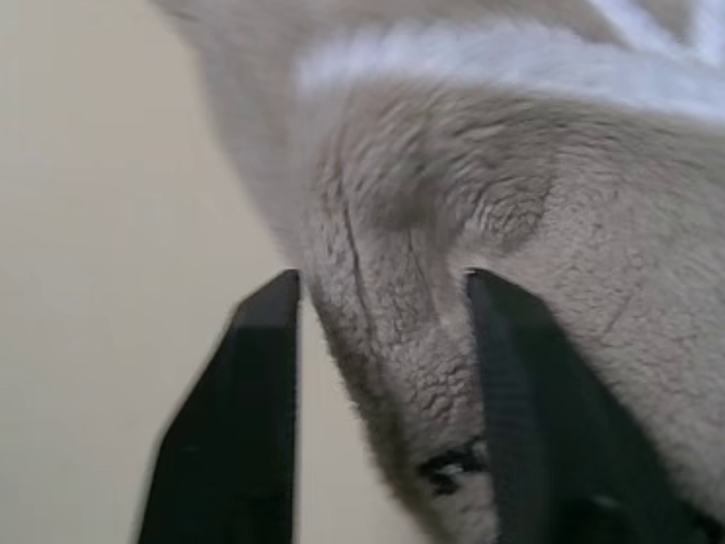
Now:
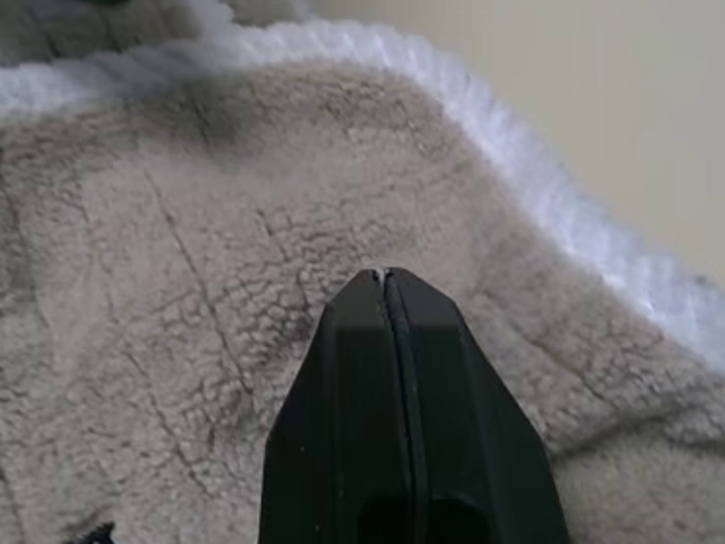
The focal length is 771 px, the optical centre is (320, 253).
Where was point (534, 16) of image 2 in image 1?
out of view
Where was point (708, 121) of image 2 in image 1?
out of view
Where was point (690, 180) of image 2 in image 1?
out of view
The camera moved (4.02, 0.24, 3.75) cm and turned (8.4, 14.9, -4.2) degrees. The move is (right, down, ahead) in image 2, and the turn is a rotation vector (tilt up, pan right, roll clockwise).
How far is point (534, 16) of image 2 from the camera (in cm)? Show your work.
Same point in image 1: out of view, so can't triangulate
Depth by eye: about 19.7 cm
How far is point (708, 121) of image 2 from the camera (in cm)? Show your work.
Same point in image 1: out of view, so can't triangulate
Depth by eye: about 18.0 cm
